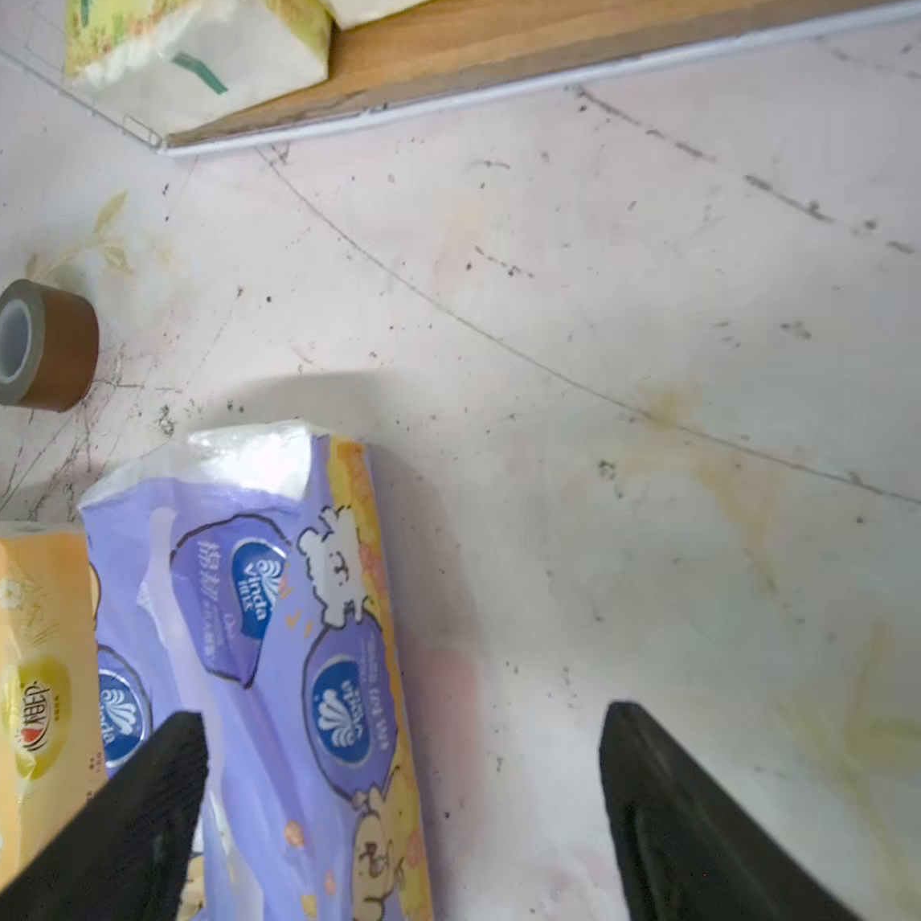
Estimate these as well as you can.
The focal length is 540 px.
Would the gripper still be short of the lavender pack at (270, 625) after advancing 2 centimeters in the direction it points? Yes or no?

yes

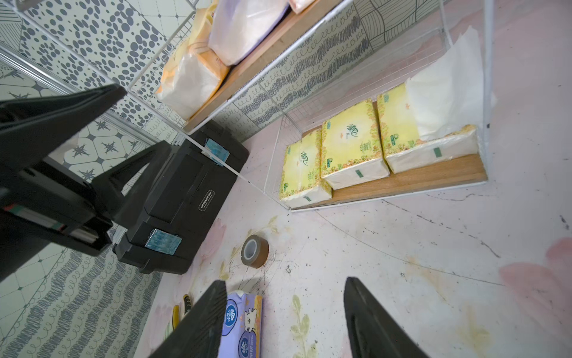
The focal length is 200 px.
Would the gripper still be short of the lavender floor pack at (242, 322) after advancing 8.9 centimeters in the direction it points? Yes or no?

yes

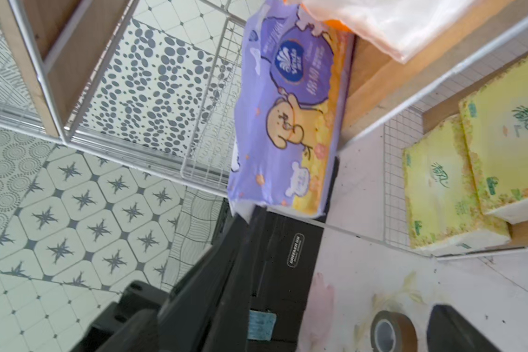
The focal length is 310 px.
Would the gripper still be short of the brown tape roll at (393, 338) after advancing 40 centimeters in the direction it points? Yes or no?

no

